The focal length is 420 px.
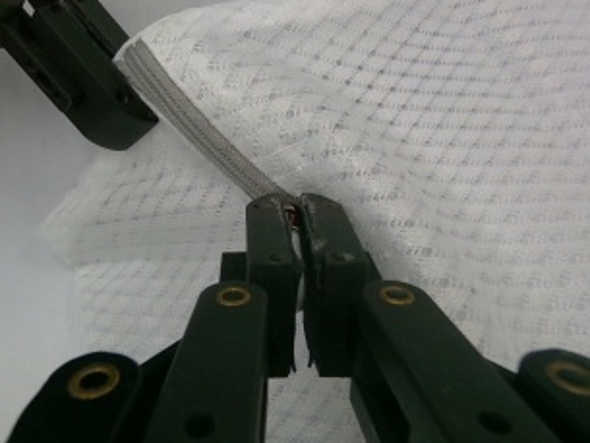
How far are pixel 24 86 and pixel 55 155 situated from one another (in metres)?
0.053

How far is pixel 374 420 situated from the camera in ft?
0.221

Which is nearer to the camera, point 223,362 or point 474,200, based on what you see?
point 223,362

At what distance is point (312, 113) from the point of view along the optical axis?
0.117 m

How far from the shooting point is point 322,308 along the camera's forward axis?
76mm

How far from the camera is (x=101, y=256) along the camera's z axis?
147 millimetres

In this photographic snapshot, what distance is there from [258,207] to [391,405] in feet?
0.160

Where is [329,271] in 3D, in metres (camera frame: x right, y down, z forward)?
(0.006, 0.009, 0.075)

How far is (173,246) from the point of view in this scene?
0.421 ft

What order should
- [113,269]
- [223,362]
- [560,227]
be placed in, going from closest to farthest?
[223,362] → [560,227] → [113,269]

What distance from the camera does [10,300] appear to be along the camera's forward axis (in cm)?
15.2

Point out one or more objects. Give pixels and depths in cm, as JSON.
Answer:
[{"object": "grey zipper strip", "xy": [196, 132], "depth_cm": 10.3}]

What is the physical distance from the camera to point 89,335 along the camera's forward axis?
141mm

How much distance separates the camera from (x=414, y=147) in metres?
0.137

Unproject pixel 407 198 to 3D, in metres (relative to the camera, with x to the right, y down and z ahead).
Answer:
(0.028, -0.006, 0.107)

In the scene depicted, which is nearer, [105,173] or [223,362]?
[223,362]

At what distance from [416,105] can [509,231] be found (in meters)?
0.051

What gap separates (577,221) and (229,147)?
3.99 inches
